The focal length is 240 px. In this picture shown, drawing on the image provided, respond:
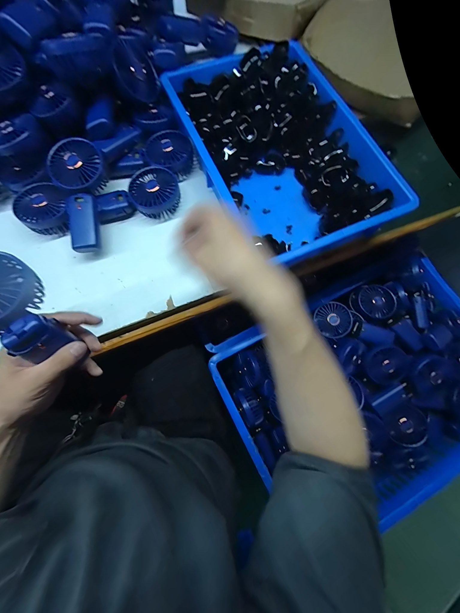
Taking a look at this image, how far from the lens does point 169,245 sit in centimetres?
43.1

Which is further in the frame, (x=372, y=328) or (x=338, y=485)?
(x=372, y=328)

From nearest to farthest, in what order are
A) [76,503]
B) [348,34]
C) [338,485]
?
[338,485], [76,503], [348,34]

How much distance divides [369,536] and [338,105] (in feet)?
2.057

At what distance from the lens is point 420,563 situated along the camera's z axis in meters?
0.547

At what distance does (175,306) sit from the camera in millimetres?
400

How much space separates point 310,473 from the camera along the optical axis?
227 mm

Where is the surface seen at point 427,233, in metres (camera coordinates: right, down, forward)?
(0.998, -0.368, 1.212)

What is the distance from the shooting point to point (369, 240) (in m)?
0.472

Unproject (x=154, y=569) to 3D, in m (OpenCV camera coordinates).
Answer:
(-0.056, 0.197, 0.180)

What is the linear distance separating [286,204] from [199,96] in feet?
0.880

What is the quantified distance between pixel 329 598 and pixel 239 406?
16.93 inches

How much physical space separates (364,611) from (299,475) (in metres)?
0.086

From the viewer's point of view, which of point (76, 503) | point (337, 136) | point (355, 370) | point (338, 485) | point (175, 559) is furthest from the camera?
point (355, 370)

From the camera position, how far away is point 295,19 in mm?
528

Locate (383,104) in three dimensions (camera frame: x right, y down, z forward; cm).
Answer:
(31.9, -41.9, 49.8)

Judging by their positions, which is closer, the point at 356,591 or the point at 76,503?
the point at 356,591

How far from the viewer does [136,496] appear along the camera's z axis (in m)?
0.256

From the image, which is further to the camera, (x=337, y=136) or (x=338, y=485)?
(x=337, y=136)

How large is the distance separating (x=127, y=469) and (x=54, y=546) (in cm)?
9.1

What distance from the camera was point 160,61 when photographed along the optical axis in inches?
18.64

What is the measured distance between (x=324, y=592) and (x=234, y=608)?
0.196 feet

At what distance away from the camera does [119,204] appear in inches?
16.71
